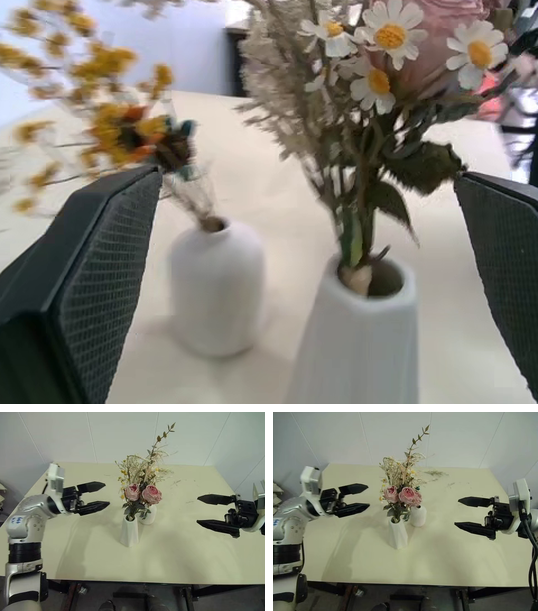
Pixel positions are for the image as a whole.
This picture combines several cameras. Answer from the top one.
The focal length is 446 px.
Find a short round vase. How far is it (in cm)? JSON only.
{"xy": [214, 287], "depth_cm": 29.7}
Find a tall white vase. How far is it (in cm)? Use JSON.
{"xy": [358, 357], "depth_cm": 19.9}
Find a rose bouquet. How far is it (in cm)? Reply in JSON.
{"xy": [414, 32], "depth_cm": 15.8}
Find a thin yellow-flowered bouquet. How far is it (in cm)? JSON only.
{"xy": [112, 109], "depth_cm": 24.0}
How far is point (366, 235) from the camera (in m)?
0.205
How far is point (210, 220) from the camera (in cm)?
31.3
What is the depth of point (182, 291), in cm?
30.1
